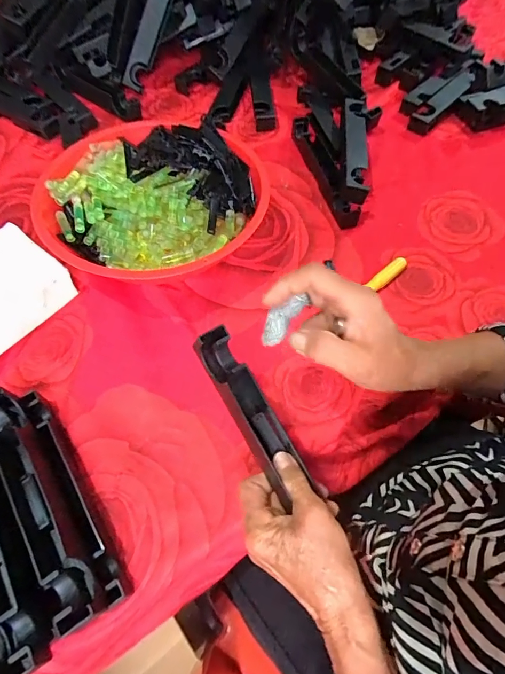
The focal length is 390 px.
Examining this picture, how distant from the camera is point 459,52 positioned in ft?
2.100

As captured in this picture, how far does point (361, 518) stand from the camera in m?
0.411

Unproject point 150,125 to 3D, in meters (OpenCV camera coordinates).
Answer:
(-0.129, -0.269, 0.501)

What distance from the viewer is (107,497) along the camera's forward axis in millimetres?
344

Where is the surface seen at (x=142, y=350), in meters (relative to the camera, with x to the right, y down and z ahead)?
(-0.113, 0.014, 0.405)

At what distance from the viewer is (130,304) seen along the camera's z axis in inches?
16.70

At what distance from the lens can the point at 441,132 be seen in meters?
0.604

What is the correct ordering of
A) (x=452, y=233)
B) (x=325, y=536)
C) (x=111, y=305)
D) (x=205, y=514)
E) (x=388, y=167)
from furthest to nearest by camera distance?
(x=388, y=167), (x=452, y=233), (x=111, y=305), (x=205, y=514), (x=325, y=536)

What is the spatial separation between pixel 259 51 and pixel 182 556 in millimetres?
709

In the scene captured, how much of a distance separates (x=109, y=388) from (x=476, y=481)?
32.5 centimetres

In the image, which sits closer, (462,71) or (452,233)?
(452,233)

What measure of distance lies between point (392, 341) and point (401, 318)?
18.3 centimetres

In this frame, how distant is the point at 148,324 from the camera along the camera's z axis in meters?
0.419

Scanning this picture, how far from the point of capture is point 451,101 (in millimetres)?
603

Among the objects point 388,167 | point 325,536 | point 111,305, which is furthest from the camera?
point 388,167

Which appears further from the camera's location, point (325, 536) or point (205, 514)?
point (205, 514)

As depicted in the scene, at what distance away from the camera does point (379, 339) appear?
274mm

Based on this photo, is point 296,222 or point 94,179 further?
point 296,222

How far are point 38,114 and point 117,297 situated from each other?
0.403 meters

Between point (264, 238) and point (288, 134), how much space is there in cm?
22.1

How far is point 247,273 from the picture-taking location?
463 millimetres

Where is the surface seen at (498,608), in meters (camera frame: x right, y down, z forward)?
(0.122, 0.135, 0.196)

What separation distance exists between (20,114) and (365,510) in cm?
75.3
